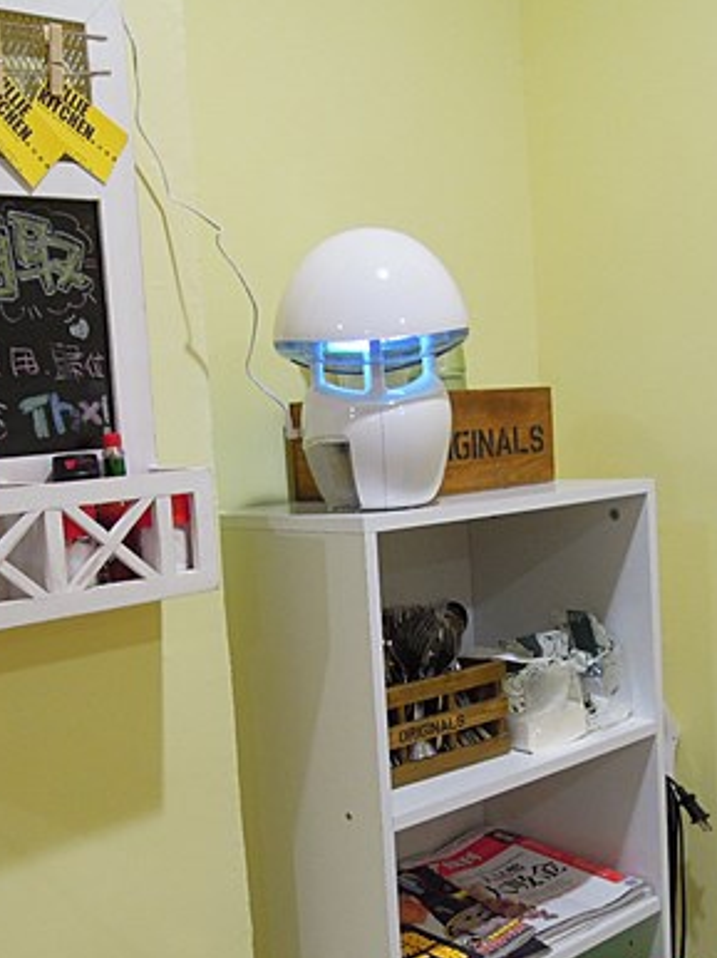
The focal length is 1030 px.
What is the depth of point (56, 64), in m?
0.896
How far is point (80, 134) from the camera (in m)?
0.911
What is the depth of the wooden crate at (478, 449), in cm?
124.6
